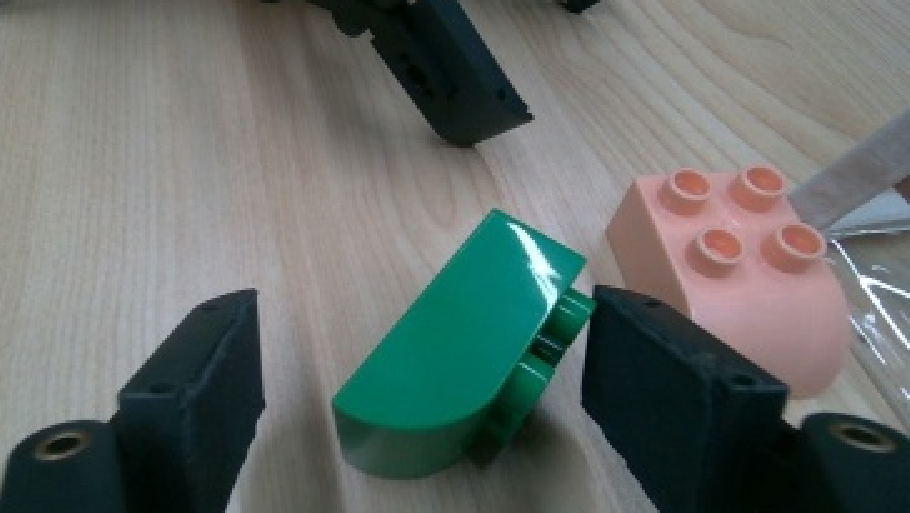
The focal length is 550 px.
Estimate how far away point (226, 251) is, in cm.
13.4
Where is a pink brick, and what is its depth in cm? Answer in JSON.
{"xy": [731, 279], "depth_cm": 10.6}
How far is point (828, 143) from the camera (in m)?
0.154
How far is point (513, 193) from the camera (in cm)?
14.5
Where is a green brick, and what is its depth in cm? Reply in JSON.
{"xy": [463, 349], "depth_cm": 8.6}
